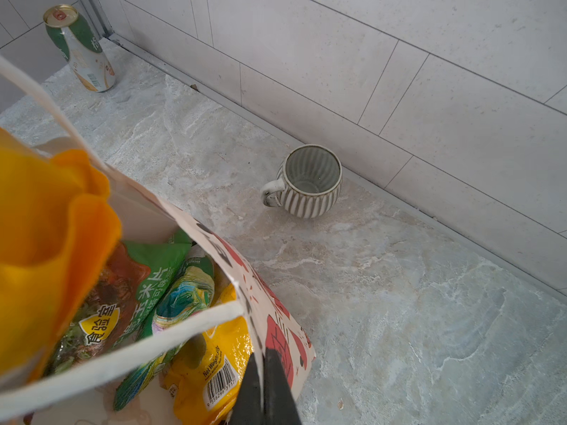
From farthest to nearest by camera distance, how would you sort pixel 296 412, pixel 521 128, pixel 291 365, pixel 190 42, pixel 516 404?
pixel 190 42 > pixel 516 404 > pixel 521 128 > pixel 291 365 > pixel 296 412

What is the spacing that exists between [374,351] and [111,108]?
62.0 centimetres

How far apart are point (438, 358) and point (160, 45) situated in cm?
74.8

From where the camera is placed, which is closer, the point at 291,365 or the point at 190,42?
the point at 291,365

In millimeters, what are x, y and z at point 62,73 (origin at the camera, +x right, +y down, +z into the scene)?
(-472, -278, 490)

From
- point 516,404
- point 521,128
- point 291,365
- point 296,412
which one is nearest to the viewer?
point 296,412

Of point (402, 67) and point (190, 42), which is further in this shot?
point (190, 42)

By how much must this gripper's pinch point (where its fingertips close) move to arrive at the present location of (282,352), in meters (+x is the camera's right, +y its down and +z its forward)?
(0.008, 0.006, 0.019)

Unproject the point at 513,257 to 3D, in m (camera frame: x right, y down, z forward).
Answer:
(0.380, 0.072, 0.428)

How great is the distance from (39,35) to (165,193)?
455 millimetres

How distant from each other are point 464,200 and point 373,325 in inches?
9.25

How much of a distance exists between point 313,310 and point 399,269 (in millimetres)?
153

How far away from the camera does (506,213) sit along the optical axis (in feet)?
1.248

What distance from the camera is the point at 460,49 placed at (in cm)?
27.9

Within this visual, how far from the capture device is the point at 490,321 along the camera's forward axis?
374mm

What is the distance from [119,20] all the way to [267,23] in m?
0.412

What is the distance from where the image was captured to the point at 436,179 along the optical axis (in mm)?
403

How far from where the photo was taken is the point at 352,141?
437mm

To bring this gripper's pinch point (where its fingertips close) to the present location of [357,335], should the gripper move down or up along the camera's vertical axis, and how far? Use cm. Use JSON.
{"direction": "down", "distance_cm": 11.1}

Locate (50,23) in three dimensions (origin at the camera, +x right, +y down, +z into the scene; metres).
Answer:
(-0.380, -0.287, 0.378)

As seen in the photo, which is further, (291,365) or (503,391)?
(503,391)

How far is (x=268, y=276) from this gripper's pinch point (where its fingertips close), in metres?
0.278

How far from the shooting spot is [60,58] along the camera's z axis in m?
0.529

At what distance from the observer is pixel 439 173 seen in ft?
1.293

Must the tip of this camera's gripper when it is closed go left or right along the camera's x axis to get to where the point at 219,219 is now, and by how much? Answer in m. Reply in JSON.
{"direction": "left", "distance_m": 0.101}

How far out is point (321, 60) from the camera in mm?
363

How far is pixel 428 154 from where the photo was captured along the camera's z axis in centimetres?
38.1
